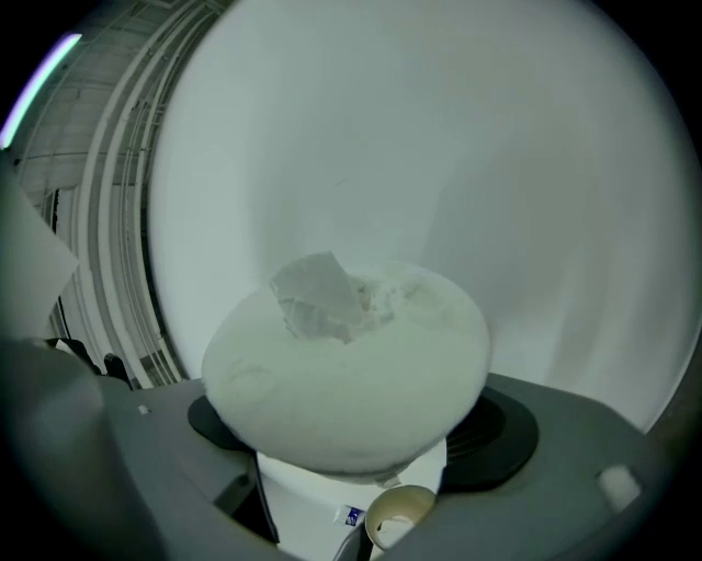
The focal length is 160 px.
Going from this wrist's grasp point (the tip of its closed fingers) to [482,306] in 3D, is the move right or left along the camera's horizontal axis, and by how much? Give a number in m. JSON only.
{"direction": "right", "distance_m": 0.115}

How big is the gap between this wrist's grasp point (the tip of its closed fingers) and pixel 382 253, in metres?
0.084

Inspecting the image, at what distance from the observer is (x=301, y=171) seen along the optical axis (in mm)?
127

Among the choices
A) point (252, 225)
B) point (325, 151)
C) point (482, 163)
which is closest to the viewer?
point (482, 163)

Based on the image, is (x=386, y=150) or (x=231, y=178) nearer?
(x=386, y=150)

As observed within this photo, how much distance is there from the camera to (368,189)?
0.117 m

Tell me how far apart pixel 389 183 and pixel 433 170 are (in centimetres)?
3.4

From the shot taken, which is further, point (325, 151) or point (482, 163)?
point (325, 151)

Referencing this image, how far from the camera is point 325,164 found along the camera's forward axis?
4.71 inches

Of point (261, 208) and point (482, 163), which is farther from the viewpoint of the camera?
point (261, 208)

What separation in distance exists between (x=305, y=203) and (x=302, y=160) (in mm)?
40

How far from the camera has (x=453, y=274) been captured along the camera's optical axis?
4.62 inches

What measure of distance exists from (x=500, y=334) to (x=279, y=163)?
10.20 inches

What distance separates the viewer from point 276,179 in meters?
0.135

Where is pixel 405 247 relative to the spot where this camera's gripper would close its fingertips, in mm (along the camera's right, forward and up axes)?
(48, 16, 79)

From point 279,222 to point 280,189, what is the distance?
0.033 m

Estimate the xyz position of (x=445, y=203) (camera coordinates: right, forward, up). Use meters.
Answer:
(0.067, 0.104, 0.056)

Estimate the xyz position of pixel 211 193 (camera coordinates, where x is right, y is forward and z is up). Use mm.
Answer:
(-188, 166, 117)

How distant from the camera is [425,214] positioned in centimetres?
11.0

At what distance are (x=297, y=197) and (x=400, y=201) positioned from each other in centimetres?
8.9

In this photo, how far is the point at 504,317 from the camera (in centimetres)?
11.2

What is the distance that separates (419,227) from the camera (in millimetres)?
115

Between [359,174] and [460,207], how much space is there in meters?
0.079

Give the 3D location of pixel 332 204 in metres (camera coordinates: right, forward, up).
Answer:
(-0.016, 0.128, 0.063)

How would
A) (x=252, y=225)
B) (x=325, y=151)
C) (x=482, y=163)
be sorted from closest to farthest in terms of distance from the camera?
(x=482, y=163), (x=325, y=151), (x=252, y=225)

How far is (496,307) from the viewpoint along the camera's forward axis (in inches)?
4.43
